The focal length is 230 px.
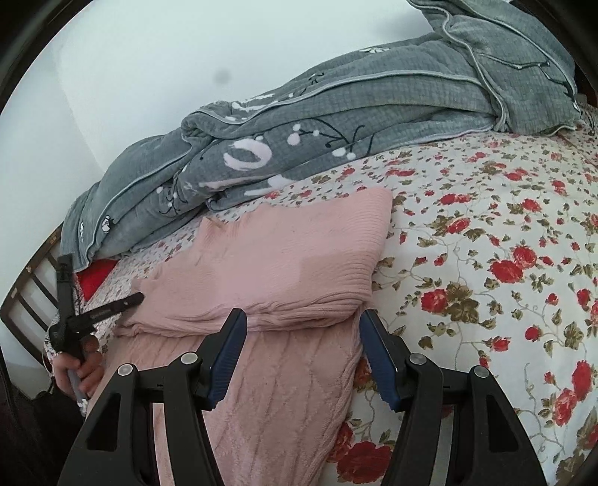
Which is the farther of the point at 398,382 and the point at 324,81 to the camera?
the point at 324,81

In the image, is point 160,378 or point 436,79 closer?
point 160,378

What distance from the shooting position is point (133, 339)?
217 millimetres

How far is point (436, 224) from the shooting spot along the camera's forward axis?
165 mm

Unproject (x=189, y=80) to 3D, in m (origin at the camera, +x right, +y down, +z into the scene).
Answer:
(-0.394, -0.601, 0.552)

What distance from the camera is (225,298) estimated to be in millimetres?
181

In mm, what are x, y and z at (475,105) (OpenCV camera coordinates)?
(281, -243, 236)

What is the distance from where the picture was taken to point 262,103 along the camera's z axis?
44.8 cm

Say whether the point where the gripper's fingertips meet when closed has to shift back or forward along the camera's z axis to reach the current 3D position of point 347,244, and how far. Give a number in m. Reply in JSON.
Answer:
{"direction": "forward", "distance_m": 0.040}

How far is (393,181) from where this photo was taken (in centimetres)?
25.3

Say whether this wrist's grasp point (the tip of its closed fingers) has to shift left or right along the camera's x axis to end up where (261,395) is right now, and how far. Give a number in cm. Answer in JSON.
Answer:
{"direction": "left", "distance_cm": 2.5}

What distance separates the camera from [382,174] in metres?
0.281

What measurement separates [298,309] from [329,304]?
1.9 centimetres

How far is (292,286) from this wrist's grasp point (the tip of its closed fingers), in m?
0.034

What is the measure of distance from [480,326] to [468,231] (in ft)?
0.273

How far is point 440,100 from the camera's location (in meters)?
0.252

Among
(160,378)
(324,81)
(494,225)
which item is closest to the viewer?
(160,378)

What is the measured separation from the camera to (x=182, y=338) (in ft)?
0.607

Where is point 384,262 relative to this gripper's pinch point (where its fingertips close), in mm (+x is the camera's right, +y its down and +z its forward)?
(57, -31, 32)

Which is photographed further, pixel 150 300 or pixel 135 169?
pixel 135 169

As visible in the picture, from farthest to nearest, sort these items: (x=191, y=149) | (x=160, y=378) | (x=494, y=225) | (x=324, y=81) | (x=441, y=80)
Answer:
1. (x=191, y=149)
2. (x=324, y=81)
3. (x=441, y=80)
4. (x=494, y=225)
5. (x=160, y=378)

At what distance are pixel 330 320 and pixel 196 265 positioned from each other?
21.5 cm

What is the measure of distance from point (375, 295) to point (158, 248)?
1.886 feet

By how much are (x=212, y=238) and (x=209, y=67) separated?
2.118ft

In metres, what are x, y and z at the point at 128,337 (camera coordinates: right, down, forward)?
(-0.233, 0.109, 0.227)

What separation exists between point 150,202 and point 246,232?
36.5cm

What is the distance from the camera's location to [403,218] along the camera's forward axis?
0.190 meters
